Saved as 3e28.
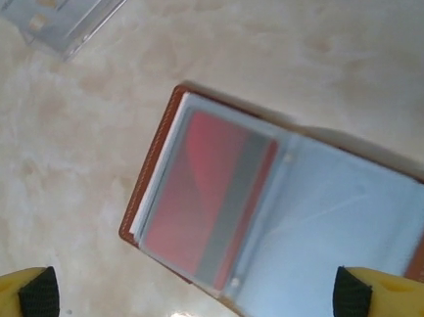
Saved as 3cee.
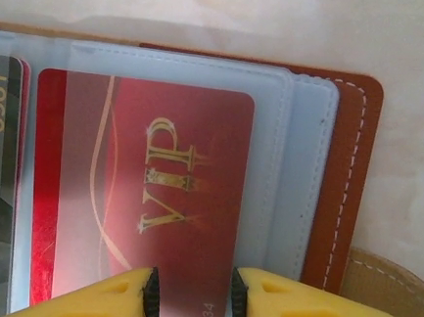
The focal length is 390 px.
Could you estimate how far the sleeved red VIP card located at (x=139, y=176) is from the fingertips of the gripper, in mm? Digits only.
30

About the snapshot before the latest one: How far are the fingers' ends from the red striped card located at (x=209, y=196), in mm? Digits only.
118

